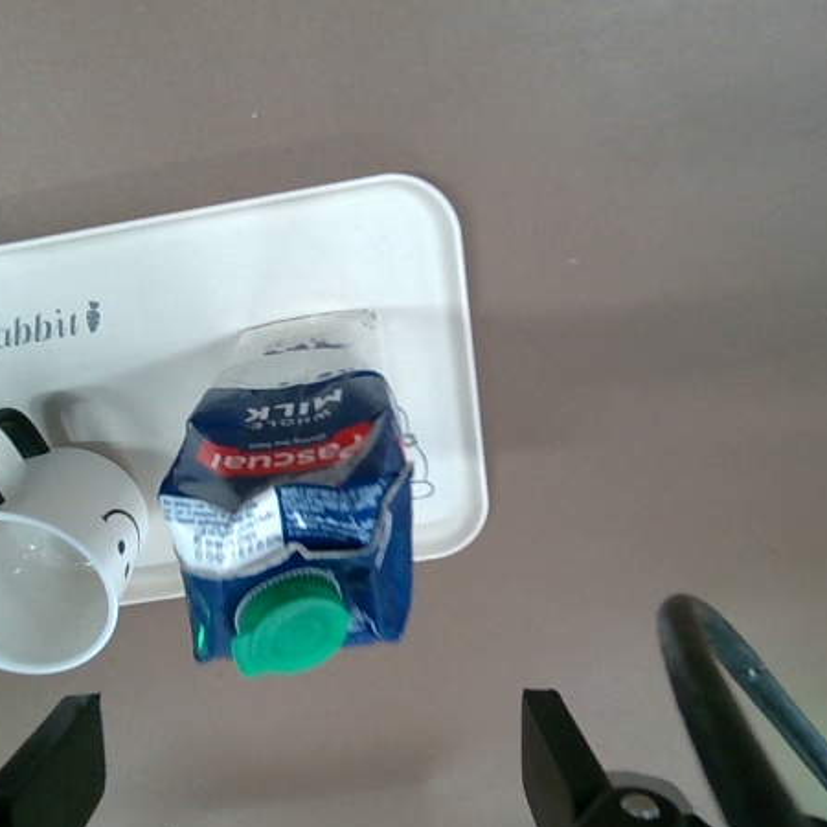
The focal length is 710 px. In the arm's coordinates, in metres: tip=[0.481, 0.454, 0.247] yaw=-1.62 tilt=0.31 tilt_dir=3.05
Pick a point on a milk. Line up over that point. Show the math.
Milk: at (293, 533)
Where the gripper would land: (319, 610)
Gap right in the picture ≈ -0.008 m
Gap up in the picture ≈ 0.016 m
Picture right, in the arm's axes = (cos(yaw), sin(yaw)) = (cos(-1.62), sin(-1.62)) = (-0.049, -0.999)
Picture up, in the arm's axes = (-sin(yaw), cos(yaw)) = (0.999, -0.049)
Move = gap right · picture right + gap up · picture up = -0.008 · (-0.049, -0.999) + 0.016 · (0.999, -0.049) = (0.016, 0.007) m
Target = tip + move = (0.481, 0.454) + (0.016, 0.007) = (0.497, 0.461) m
Distance to move = √(0.016² + 0.007²) = 0.017 m
Already lined up (within 0.02 m)? 0.017 < 0.02, so yes
